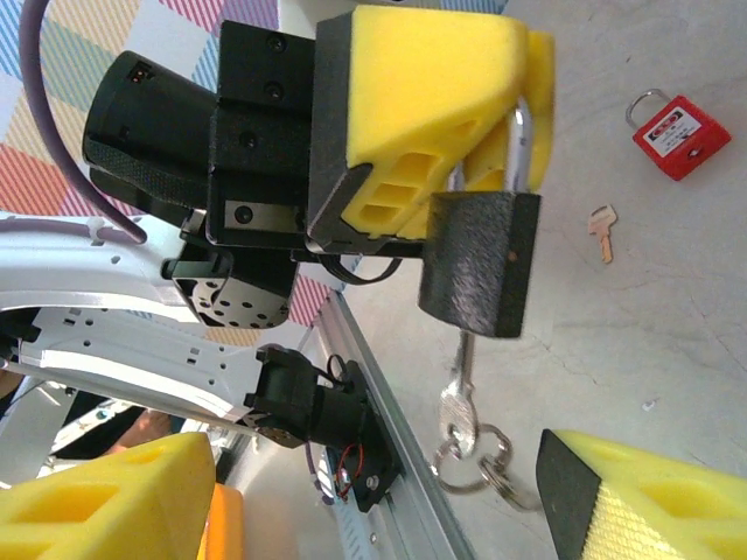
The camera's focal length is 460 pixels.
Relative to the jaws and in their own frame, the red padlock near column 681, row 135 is 20.2 cm right, 2.7 cm up and 24.2 cm forward.
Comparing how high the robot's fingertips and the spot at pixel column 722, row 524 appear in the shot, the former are higher.
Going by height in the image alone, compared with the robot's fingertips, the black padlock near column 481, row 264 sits higher.
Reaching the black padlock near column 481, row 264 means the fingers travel 2.0 cm right, 3.7 cm up and 1.3 cm forward.
